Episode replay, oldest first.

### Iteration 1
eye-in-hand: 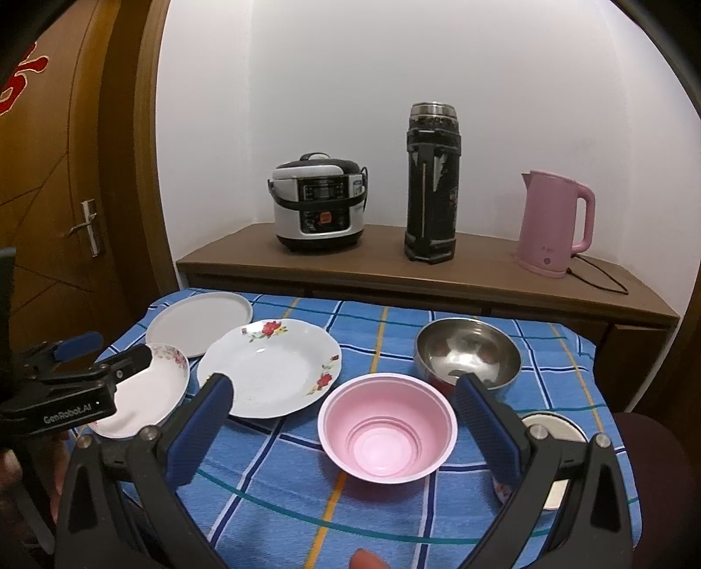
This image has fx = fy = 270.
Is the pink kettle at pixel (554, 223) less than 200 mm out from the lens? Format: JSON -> {"result": false}
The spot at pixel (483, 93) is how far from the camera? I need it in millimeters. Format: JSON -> {"result_mm": 541}

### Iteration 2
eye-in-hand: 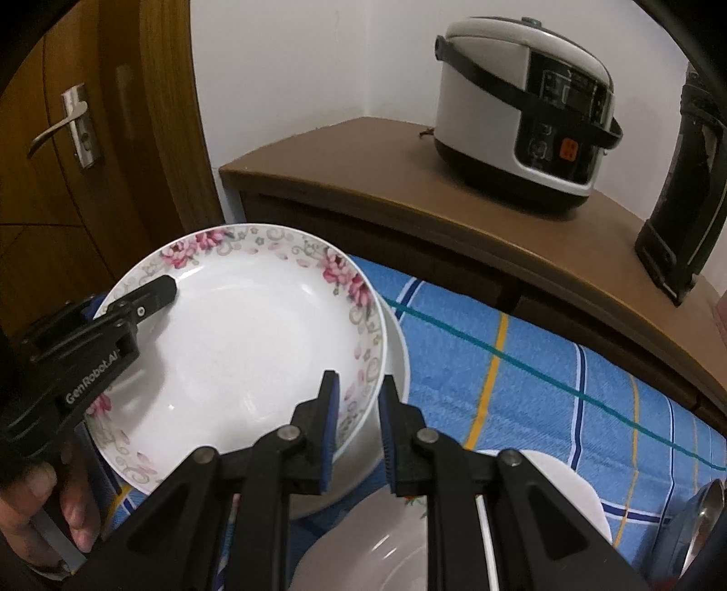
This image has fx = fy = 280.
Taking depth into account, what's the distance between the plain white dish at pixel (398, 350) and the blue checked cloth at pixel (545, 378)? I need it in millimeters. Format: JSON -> {"result_mm": 114}
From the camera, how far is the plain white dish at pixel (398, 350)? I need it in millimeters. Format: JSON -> {"result_mm": 174}
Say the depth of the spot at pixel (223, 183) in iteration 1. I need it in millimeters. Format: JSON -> {"result_mm": 718}

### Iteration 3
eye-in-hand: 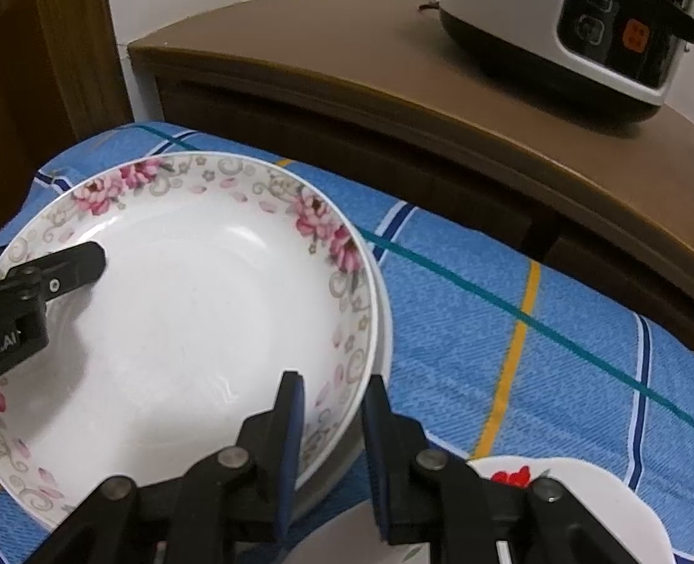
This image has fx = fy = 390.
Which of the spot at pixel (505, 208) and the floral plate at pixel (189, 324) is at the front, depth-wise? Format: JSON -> {"result": "floral plate at pixel (189, 324)"}
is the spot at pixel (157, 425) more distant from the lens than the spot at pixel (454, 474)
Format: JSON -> {"result": true}
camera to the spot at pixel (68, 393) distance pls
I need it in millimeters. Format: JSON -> {"result_mm": 127}
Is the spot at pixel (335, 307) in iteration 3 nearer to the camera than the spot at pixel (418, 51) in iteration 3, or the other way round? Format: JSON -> {"result": "spot at pixel (335, 307) in iteration 3"}

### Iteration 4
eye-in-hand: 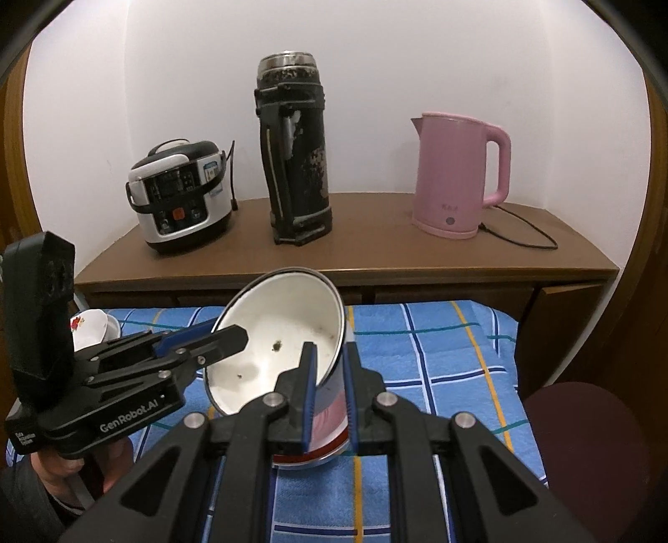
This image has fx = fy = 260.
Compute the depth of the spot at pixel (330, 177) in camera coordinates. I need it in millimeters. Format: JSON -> {"result_mm": 672}
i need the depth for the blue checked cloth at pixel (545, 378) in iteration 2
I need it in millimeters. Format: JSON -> {"result_mm": 163}
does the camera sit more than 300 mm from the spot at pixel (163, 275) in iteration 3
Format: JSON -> {"result": false}

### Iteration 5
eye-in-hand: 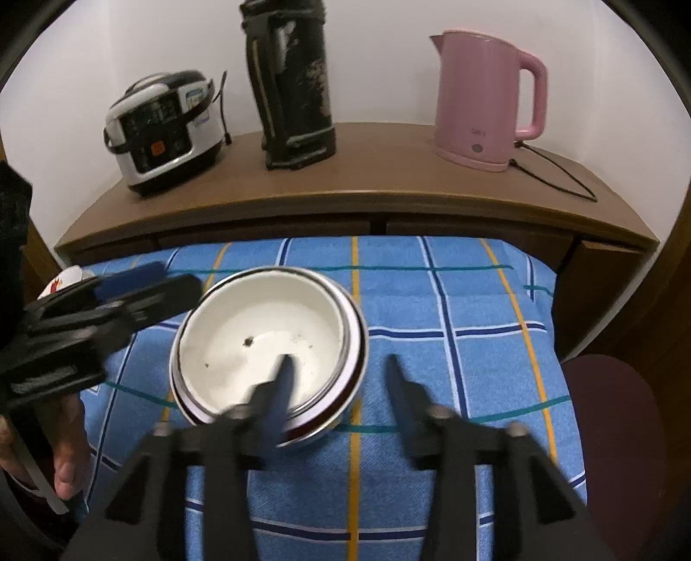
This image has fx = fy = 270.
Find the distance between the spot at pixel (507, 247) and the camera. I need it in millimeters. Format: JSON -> {"result_mm": 286}

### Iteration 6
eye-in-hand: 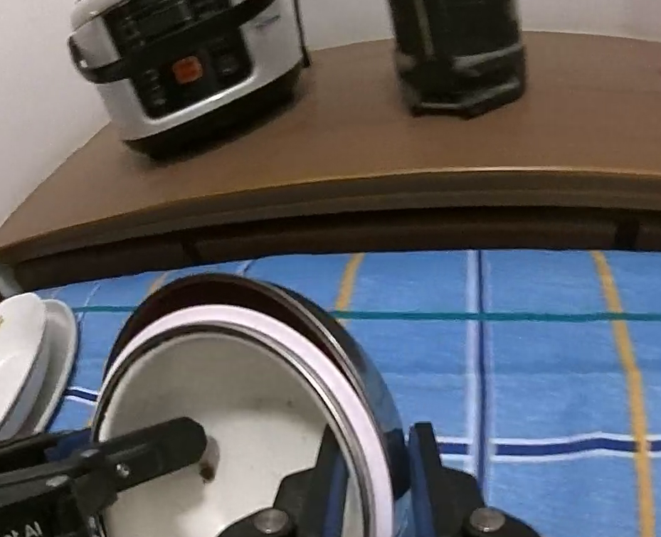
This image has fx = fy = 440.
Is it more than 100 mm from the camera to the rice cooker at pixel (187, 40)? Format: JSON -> {"result": true}
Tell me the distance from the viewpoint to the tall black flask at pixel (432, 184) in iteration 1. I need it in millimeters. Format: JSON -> {"result_mm": 445}
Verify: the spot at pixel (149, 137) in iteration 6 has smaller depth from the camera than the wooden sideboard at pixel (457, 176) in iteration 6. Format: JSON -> {"result": false}
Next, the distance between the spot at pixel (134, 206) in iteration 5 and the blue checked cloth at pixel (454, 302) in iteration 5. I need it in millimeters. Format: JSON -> {"result_mm": 521}
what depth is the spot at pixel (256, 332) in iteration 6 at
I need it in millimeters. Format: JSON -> {"result_mm": 117}
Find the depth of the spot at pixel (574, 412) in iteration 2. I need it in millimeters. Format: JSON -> {"result_mm": 144}
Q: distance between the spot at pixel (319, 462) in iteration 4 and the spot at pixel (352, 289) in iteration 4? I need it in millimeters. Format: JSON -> {"result_mm": 272}
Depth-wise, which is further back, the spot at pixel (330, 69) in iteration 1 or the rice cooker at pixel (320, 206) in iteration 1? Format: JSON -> {"result": "spot at pixel (330, 69) in iteration 1"}
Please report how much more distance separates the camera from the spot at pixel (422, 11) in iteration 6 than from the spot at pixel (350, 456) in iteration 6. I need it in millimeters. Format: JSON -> {"result_mm": 165}
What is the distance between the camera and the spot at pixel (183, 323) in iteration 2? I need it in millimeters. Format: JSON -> {"result_mm": 156}
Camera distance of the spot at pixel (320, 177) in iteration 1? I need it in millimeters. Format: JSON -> {"result_mm": 500}
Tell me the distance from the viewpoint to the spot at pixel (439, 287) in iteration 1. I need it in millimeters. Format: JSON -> {"result_mm": 455}
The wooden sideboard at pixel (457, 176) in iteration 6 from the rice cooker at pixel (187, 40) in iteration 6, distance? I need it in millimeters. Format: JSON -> {"result_mm": 251}
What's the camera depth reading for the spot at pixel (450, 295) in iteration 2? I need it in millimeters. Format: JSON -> {"result_mm": 216}
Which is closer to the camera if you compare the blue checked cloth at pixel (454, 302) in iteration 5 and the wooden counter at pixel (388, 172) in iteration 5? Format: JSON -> {"result": "blue checked cloth"}
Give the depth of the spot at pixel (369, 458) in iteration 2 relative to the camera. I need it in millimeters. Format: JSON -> {"result_mm": 125}
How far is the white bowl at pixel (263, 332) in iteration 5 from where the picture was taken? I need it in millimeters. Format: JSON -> {"result_mm": 176}
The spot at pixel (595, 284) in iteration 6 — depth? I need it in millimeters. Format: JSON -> {"result_mm": 223}
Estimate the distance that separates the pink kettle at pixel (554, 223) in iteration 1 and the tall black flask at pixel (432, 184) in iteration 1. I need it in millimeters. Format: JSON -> {"result_mm": 299}
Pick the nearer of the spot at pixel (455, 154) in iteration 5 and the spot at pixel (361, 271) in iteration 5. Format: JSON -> {"result": "spot at pixel (361, 271) in iteration 5"}
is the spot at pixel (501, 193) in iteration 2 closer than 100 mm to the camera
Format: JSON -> {"result": false}
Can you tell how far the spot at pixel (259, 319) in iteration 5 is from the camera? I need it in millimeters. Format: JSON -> {"result_mm": 176}
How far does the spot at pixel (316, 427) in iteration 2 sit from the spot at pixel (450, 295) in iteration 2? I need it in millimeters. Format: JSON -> {"result_mm": 169}
